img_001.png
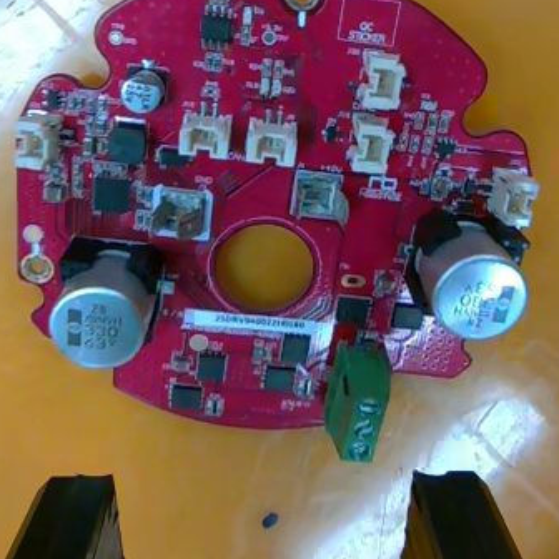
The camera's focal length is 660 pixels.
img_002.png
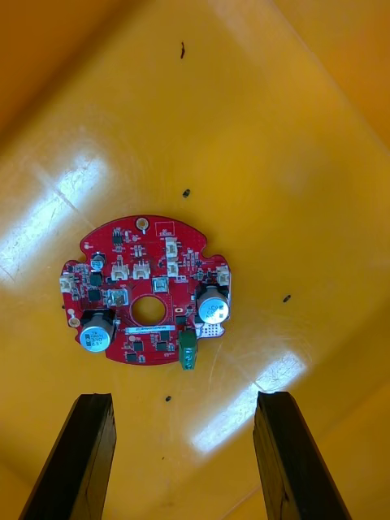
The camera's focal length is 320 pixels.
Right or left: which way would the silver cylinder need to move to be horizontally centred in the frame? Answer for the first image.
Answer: right
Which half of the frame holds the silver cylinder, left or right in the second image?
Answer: left
